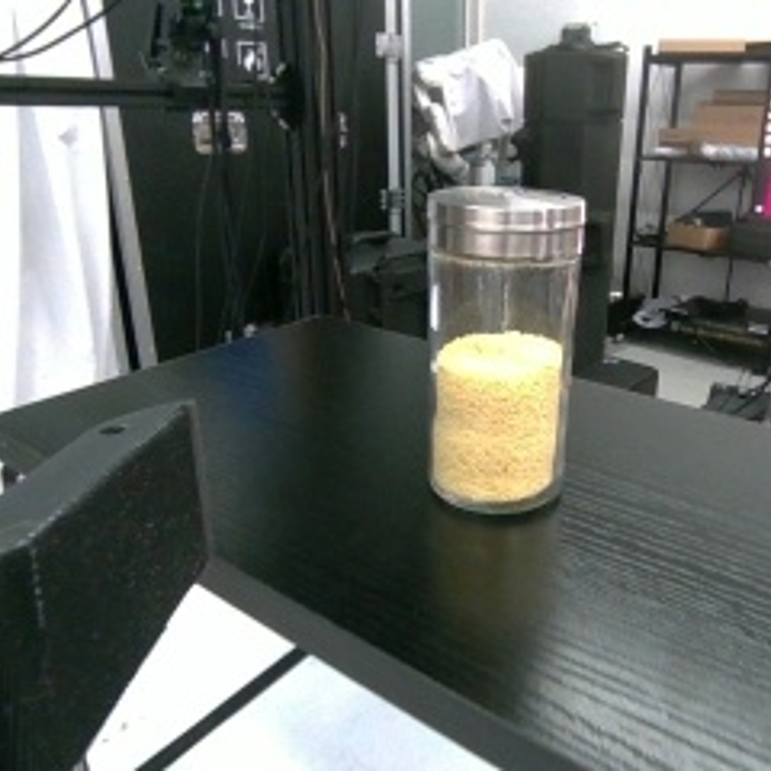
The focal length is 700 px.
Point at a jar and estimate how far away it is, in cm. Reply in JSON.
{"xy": [502, 367], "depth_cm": 21.1}
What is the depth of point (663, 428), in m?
0.296
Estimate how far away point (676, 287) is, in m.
3.311
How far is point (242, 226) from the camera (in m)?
2.033
